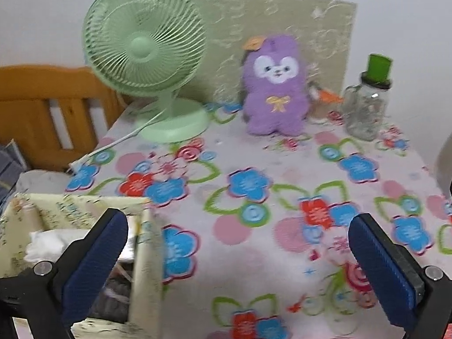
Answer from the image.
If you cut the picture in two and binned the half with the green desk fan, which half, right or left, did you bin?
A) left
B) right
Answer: A
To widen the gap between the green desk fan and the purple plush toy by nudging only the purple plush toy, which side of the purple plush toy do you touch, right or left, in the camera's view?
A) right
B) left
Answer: B
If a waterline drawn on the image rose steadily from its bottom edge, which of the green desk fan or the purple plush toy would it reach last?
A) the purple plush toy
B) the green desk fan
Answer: B
